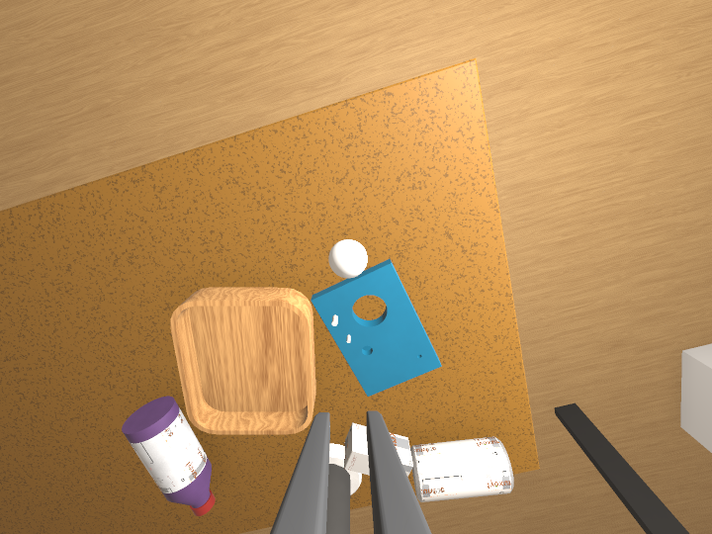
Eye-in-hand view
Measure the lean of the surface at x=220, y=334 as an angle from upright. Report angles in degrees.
90 degrees
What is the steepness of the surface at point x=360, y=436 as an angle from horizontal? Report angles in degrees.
90 degrees
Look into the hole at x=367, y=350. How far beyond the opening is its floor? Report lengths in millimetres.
11 millimetres
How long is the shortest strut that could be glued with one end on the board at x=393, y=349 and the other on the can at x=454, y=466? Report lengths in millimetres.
99 millimetres
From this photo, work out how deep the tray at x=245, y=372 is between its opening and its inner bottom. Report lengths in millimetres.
33 millimetres
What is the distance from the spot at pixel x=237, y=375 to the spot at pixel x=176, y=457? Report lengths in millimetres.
121 millimetres
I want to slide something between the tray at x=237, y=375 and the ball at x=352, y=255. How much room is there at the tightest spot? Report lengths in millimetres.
54 millimetres
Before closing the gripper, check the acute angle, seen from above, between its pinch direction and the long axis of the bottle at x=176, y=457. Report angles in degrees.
74 degrees
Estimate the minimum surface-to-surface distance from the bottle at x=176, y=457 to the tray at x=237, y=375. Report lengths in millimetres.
20 millimetres
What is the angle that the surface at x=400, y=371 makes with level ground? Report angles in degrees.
0 degrees
